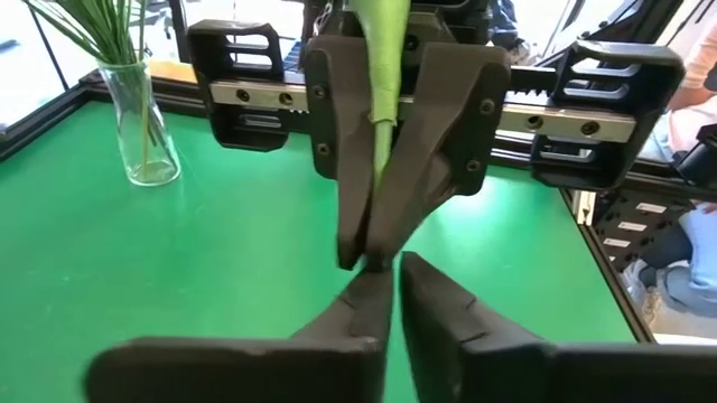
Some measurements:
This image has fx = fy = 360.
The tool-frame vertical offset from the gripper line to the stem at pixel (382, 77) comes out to 54 millimeters up.
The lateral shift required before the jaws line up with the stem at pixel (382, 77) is 4 millimeters left.
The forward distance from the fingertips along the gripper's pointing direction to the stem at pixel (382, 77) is 12 millimeters.
